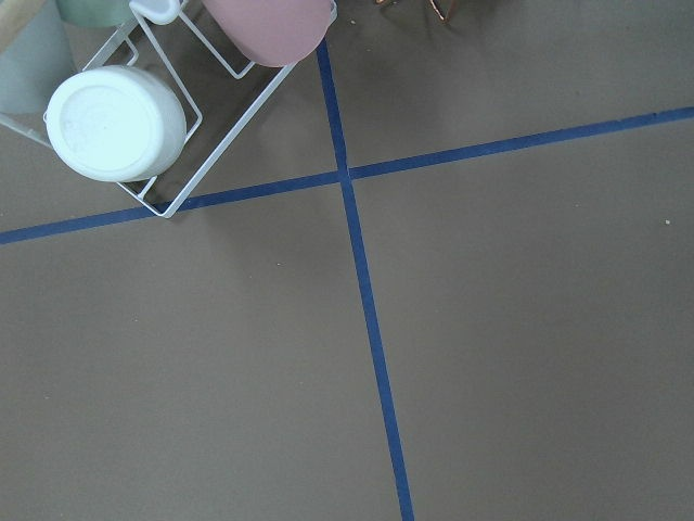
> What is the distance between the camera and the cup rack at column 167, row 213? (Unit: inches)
Around 16.6 in.
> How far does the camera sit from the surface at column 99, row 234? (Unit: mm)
Looks like 426 mm.
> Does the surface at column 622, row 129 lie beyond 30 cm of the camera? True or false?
True
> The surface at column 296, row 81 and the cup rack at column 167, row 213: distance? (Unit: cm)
They're about 15.5 cm apart.
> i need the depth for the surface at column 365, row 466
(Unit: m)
Around 0.420 m.
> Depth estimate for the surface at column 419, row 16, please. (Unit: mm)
The depth is 426 mm.
